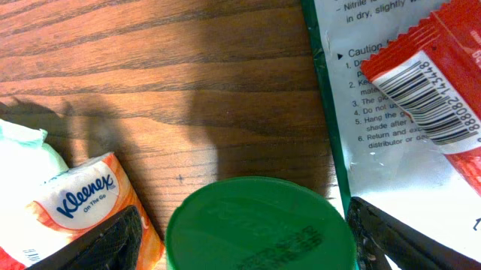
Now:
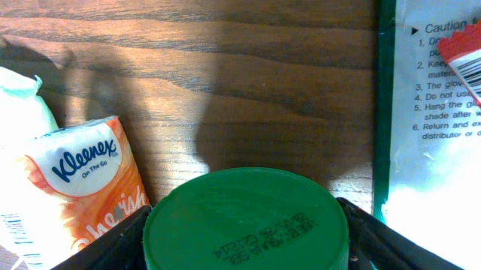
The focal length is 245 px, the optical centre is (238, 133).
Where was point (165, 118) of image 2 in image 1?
[152, 149]
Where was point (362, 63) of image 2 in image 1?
[307, 85]
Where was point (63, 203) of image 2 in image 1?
[69, 236]
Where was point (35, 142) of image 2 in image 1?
[43, 187]
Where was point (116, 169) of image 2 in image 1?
[114, 199]
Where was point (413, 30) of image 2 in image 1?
[339, 55]
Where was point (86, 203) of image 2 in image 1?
hidden
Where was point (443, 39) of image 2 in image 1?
[364, 61]
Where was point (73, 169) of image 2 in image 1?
[75, 206]
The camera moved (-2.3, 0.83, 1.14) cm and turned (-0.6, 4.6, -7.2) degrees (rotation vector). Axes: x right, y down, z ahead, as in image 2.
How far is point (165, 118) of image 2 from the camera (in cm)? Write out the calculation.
In image 1: (152, 149)
Lens distortion: small
Without the rotation = (152, 149) rotated by (0.6, -4.6, 7.2) degrees = (128, 134)
Disparity in x = 128 − 165 = -37 px
Pixels from centre = 128 − 238 = -110 px
Depth = (focal length × move right − pixels from centre × move ahead) ÷ disparity = (245 × (-2.3) − (-110) × 1.14) ÷ (-37) = (-563.5 − (-125.4)) ÷ (-37) = -438.1 ÷ (-37) = 11.8 cm
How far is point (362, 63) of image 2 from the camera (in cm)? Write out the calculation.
In image 1: (307, 85)
Lens distortion: small
Without the rotation = (307, 85) rotated by (0.6, -4.6, 7.2) degrees = (292, 91)
Disparity in x = 292 − 362 = -70 px
Pixels from centre = 292 − 238 = 54 px
Depth = (focal length × move right − pixels from centre × move ahead) ÷ disparity = (245 × (-2.3) − 54 × 1.14) ÷ (-70) = (-563.5 − 61.56) ÷ (-70) = -625.06 ÷ (-70) = 8.9 cm
